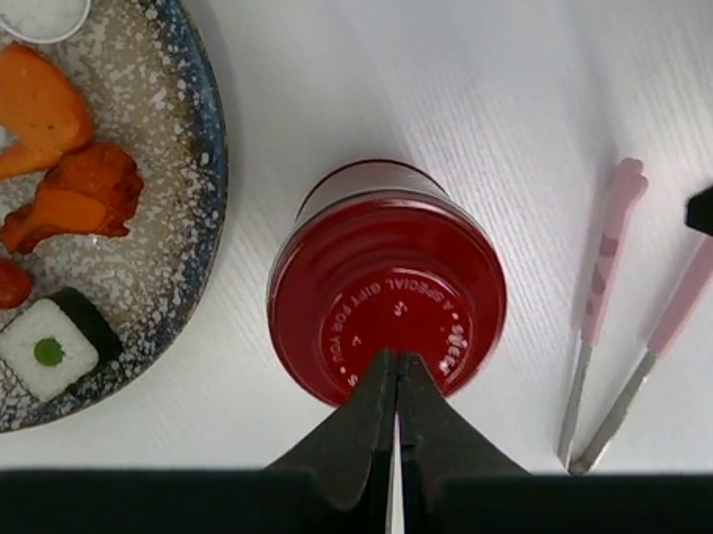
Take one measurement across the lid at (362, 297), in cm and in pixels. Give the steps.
Physical size ≈ 7.2 cm
Edges: (269, 307), (503, 284)
Size in pixels = √((503 − 269)² + (307 − 284)²) = 235 px
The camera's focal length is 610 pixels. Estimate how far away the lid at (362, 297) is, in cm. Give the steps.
Distance = focal length × physical size / size in pixels = 610 × 7.2 / 235 = 18.7 cm
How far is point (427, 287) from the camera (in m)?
0.173
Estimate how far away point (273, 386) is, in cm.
33.2
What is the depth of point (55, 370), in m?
0.283
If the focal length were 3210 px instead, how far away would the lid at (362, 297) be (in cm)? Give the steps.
Distance = focal length × physical size / size in pixels = 3210 × 7.2 / 235 = 98.3 cm
